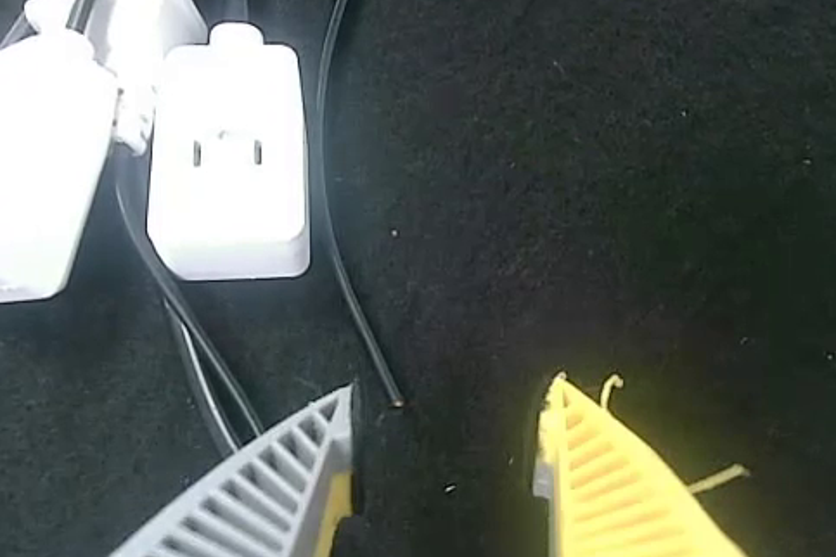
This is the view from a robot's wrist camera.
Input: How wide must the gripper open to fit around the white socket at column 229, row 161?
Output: ~31 millimetres.
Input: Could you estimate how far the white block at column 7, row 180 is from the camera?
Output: ~150 millimetres.
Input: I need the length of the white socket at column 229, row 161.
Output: ~58 millimetres.
